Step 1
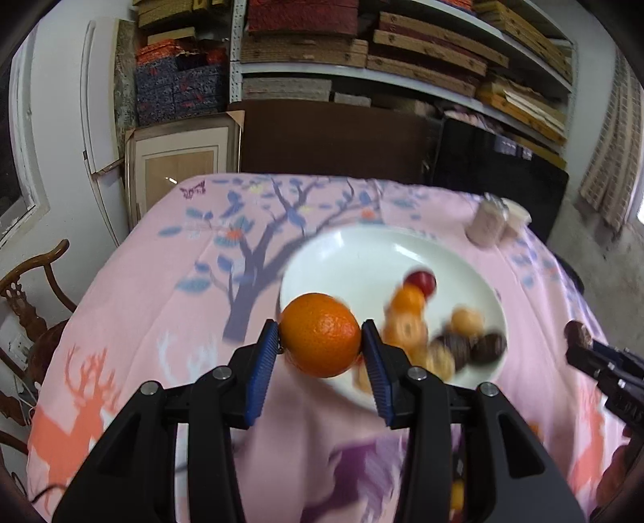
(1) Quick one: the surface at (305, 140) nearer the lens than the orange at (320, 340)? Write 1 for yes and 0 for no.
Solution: 0
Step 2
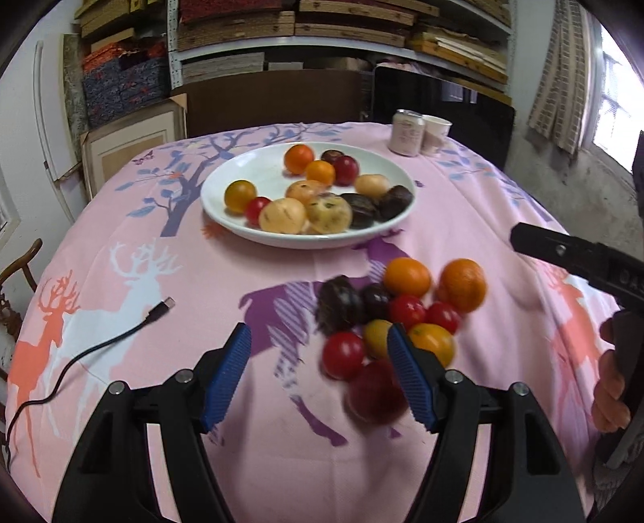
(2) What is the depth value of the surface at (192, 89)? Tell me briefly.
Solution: Around 809 mm.
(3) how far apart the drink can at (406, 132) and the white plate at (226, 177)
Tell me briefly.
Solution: My estimate is 341 mm.
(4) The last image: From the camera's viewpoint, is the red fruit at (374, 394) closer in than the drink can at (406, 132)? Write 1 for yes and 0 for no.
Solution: 1
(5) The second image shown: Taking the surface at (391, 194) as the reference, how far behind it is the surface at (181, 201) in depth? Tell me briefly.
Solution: Around 56 mm deeper.
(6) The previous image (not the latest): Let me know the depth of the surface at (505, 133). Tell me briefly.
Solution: The depth is 978 mm.
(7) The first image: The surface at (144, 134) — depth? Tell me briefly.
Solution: Maybe 858 mm.
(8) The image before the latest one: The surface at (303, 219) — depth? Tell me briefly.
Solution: 399 mm or so.
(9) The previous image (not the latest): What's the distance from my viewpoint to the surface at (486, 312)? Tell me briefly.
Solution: I'd say 248 mm.
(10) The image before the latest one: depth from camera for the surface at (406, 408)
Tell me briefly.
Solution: About 61 mm.
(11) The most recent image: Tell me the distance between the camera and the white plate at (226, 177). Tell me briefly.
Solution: The depth is 299 mm.
